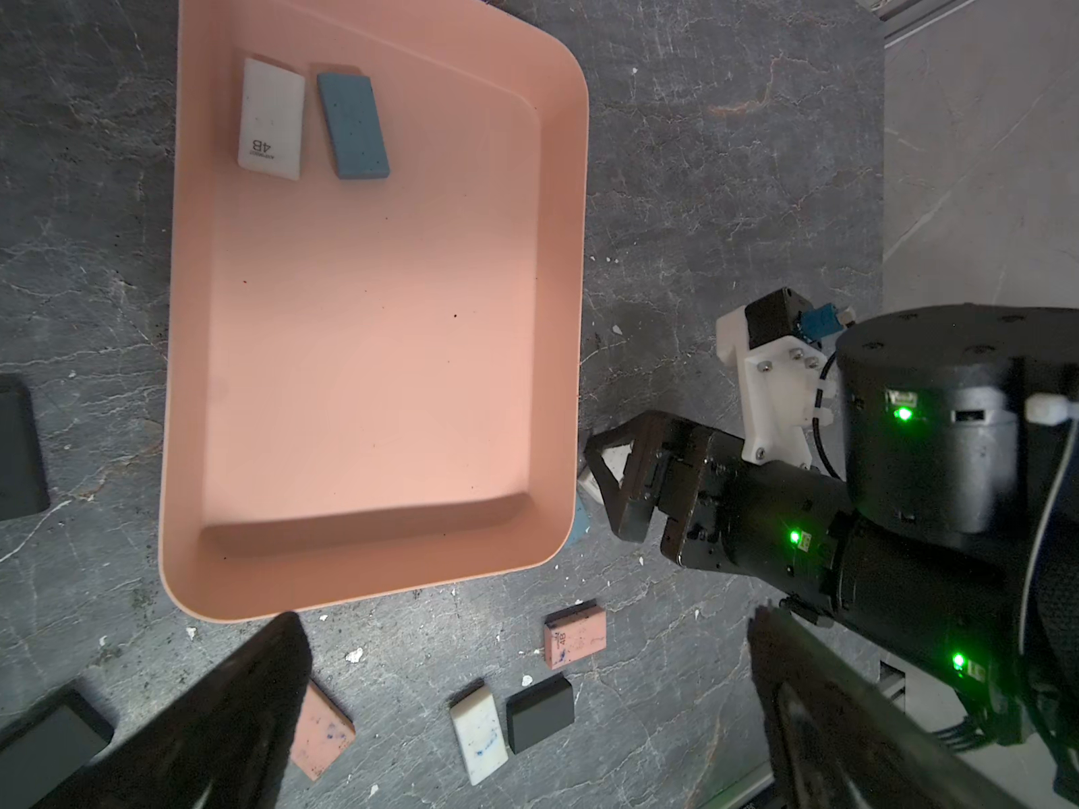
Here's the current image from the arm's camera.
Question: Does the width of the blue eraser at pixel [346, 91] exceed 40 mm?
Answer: No.

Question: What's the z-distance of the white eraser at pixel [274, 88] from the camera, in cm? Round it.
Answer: 21 cm.

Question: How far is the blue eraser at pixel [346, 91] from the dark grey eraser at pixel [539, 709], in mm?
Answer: 341 mm.

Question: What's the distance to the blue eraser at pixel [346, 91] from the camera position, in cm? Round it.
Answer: 22 cm.

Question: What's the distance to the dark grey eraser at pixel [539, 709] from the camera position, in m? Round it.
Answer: 0.28 m.

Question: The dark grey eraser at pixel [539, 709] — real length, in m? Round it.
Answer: 0.05 m.

